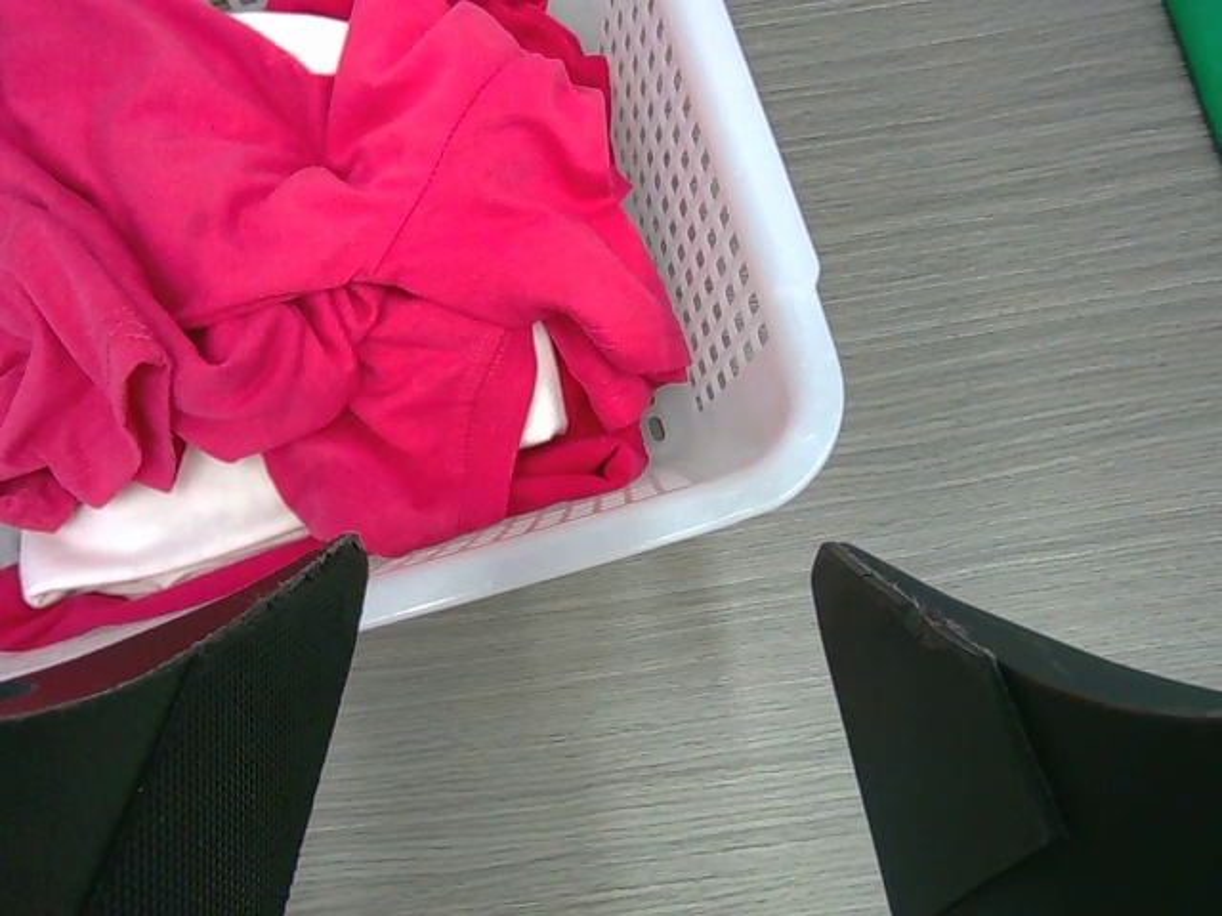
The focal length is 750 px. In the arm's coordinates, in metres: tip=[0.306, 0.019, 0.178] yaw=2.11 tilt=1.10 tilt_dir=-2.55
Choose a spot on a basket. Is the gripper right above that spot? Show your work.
Basket: pixel (697, 182)
Spot straight below the gripper: (636, 591)
Offset right in the image: about 0.025 m
Offset up in the image: about 0.130 m
Image right, in the arm's axes = (cos(yaw), sin(yaw)) = (cos(2.11), sin(2.11)) = (-0.513, 0.858)
Image up, in the arm's axes = (-sin(yaw), cos(yaw)) = (-0.858, -0.513)
Move = offset right * image right + offset up * image up = 0.025 * (-0.513, 0.858) + 0.130 * (-0.858, -0.513) = (-0.124, -0.045) m
New position = tip + move = (0.306, 0.019) + (-0.124, -0.045) = (0.182, -0.026) m
Distance to move = sqrt((-0.124)^2 + (-0.045)^2) = 0.132 m
Lined up (within 0.02 m)? 0.132 >= 0.02, so no
